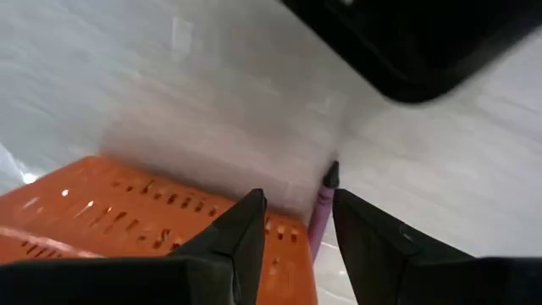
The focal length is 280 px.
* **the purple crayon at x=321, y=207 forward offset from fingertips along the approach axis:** 2 centimetres
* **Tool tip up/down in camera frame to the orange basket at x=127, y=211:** down
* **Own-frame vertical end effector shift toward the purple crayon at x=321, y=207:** down
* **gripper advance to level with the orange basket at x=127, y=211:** 2 centimetres
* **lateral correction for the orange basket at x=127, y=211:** left: 8 centimetres
